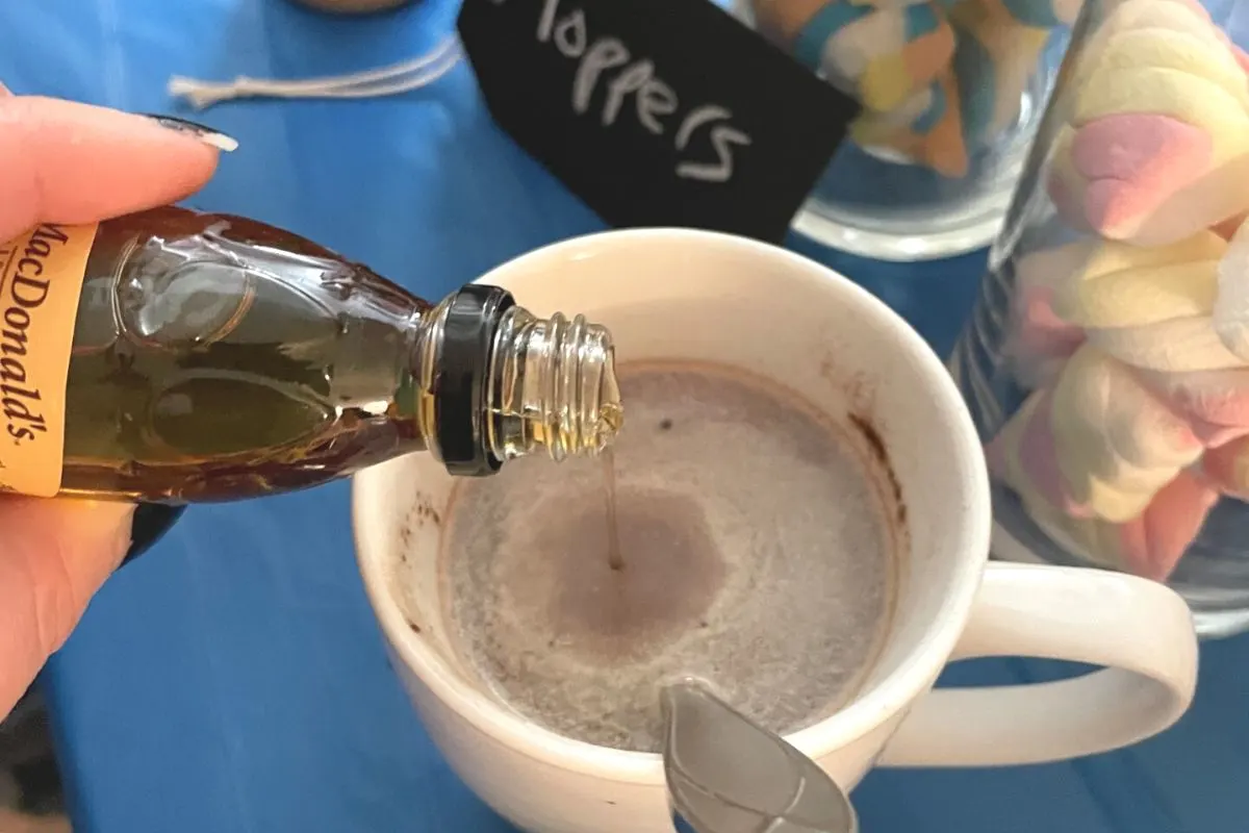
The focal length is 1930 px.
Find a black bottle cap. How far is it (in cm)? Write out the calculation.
Location: (468, 379)
Opposite edges: (461, 476), (476, 283)
Span in pixels = √((476 - 461)² + (476 - 283)²) = 194 px
Physical span ≈ 2.5 cm
Distance = focal length · physical span / span in pixels = 1930 · 2.5 / 194 = 24.9 cm
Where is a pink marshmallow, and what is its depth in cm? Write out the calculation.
Location: (1137, 168)
Opposite edges: (1085, 192), (1211, 137)
Span in pixels = √((1211 - 1085)² + (192 - 137)²) = 137 px
Physical span ≈ 2.0 cm
Distance = focal length · physical span / span in pixels = 1930 · 2.0 / 137 = 28.2 cm
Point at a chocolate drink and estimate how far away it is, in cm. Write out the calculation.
Location: (680, 569)
Opposite edges: (448, 617), (893, 512)
Span in pixels = √((893 - 448)² + (617 - 512)²) = 457 px
Physical span ≈ 7.4 cm
Distance = focal length · physical span / span in pixels = 1930 · 7.4 / 457 = 31.3 cm
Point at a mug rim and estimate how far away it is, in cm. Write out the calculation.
Location: (806, 737)
Opposite edges: (416, 672), (975, 443)
Span in pixels = √((975 - 416)² + (672 - 443)²) = 604 px
Physical span ≈ 8.0 cm
Distance = focal length · physical span / span in pixels = 1930 · 8.0 / 604 = 25.6 cm
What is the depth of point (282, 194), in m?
0.381
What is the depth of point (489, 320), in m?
0.253
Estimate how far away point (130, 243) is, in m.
0.265
